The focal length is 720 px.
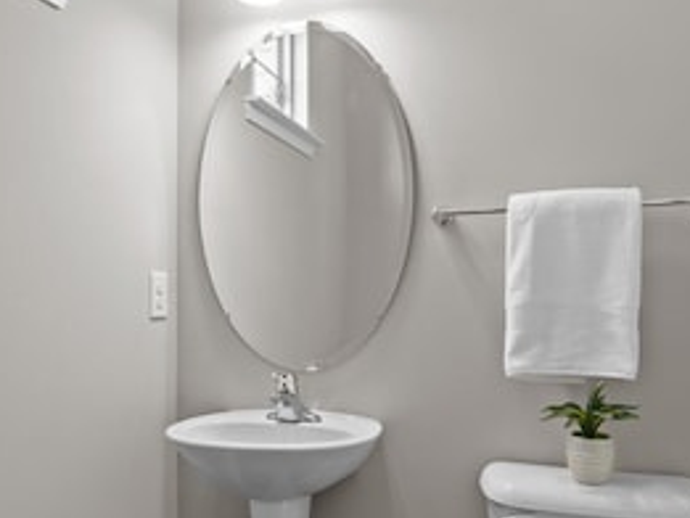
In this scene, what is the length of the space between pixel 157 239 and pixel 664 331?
4.06ft

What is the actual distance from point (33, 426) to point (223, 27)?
111 centimetres

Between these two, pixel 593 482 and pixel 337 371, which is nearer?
pixel 593 482

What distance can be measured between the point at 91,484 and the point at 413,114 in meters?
1.13

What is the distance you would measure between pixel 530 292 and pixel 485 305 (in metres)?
0.16

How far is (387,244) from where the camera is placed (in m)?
1.74

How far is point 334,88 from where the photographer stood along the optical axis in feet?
5.96

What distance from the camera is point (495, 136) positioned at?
5.52 feet

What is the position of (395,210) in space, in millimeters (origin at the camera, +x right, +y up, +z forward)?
(126, 114, 1742)

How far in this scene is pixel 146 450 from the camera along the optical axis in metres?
1.78

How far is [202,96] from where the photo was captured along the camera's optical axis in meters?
1.95

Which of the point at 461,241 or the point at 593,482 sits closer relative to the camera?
the point at 593,482

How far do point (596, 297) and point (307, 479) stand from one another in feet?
2.35

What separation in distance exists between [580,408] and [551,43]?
2.70 ft

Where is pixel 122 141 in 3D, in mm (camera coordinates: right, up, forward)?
(-519, 271, 1727)

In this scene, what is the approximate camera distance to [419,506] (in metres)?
1.68

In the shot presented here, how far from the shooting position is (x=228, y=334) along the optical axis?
1883mm

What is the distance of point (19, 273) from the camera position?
140 centimetres

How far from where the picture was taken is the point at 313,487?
4.94ft

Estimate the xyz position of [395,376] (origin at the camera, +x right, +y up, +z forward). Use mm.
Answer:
(126, -290, 1723)
